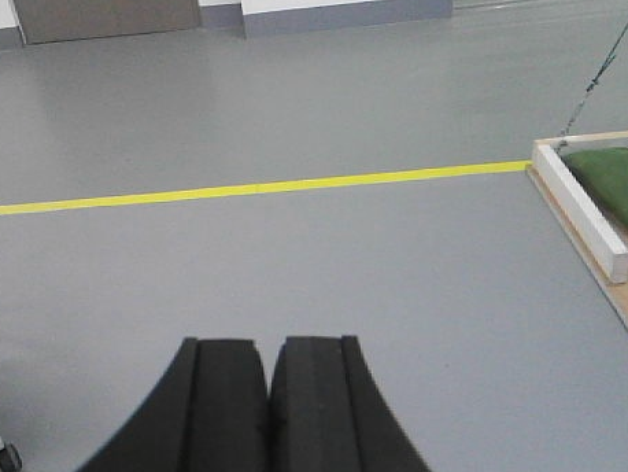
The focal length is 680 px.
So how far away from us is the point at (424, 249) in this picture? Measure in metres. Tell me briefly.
Looks like 1.66 meters.
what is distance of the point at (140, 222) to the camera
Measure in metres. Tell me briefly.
1.87 meters, roughly.
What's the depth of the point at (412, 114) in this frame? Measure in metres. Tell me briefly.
The depth is 2.30 meters.
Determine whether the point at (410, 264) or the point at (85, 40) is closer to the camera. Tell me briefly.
Looks like the point at (410, 264).
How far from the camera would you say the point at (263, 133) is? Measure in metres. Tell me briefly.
Roughly 2.28 meters.
